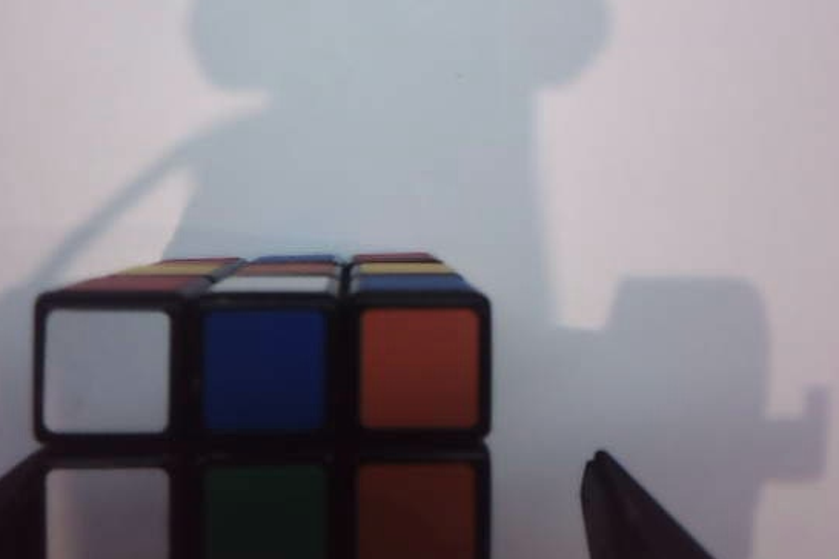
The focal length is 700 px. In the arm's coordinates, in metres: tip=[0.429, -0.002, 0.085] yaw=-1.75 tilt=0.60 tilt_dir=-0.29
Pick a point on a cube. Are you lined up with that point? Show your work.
Cube: pixel (266, 407)
Going straight down, the gripper lands at: (327, 476)
Gap right in the image ≈ -0.007 m
Gap up in the image ≈ 0.012 m
Image right, in the arm's axes = (cos(yaw), sin(yaw)) = (cos(-1.75), sin(-1.75)) = (-0.178, -0.984)
Image up, in the arm's axes = (-sin(yaw), cos(yaw)) = (0.984, -0.178)
Move = gap right · image right + gap up · image up = -0.007 · (-0.178, -0.984) + 0.012 · (0.984, -0.178) = (0.013, 0.005) m
New position = tip + move = (0.429, -0.002) + (0.013, 0.005) = (0.442, 0.003) m
Length of the move = √(0.013² + 0.005²) = 0.014 m
Lined up (within 0.02 m)? 0.014 < 0.02, so yes
